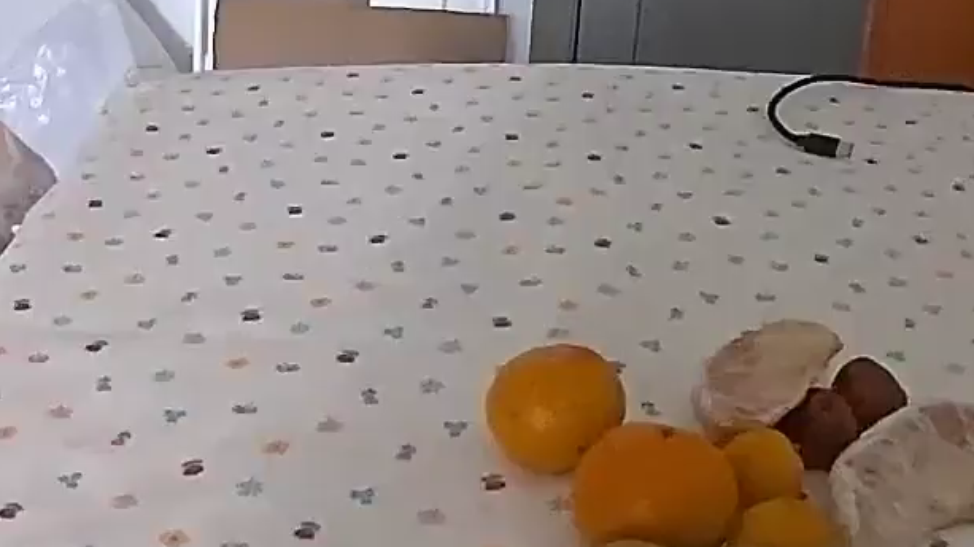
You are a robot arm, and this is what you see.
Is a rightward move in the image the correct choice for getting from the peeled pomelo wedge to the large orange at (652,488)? No.
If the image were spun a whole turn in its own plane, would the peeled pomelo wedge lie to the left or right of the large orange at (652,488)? Right.
